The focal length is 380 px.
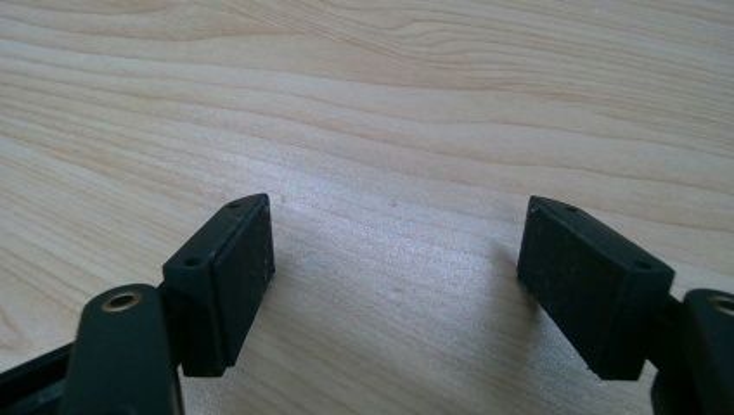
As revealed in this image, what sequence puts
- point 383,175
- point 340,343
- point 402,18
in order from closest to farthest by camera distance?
1. point 340,343
2. point 383,175
3. point 402,18

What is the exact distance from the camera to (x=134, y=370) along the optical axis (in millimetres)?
46

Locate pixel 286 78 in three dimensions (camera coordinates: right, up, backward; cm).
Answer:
(-2.9, 4.7, -13.8)

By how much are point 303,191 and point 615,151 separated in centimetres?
10.2

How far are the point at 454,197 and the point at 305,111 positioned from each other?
59mm

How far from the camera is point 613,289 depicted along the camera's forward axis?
64mm

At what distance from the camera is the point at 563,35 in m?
0.150

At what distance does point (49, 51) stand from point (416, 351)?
17.5 centimetres

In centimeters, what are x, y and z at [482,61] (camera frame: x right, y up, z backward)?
(4.4, 5.5, -14.3)

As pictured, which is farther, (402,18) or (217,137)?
(402,18)

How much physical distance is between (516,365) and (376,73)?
106 mm

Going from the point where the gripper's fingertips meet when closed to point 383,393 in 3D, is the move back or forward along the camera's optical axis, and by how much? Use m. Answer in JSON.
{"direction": "back", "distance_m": 0.023}

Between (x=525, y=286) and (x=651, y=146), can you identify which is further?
(x=651, y=146)

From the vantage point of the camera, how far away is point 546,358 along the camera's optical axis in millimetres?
93

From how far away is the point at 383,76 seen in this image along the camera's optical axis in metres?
0.139

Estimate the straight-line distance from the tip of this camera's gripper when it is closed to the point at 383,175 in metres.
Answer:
0.018

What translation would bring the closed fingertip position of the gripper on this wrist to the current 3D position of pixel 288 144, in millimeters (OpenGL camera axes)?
(-35, 27, -12)

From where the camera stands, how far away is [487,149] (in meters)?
0.123

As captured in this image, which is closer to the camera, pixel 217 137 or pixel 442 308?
pixel 442 308

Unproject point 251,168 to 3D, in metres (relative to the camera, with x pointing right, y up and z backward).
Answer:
(-0.036, 0.012, -0.120)

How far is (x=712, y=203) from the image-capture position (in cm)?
11.3

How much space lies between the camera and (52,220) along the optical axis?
0.364 feet

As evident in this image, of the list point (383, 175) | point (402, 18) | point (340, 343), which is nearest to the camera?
point (340, 343)

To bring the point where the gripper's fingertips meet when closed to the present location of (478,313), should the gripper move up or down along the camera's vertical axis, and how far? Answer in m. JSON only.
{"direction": "down", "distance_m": 0.021}

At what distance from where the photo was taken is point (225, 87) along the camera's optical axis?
0.447 ft

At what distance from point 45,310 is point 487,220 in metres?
0.123

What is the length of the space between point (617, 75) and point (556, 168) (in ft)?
0.175
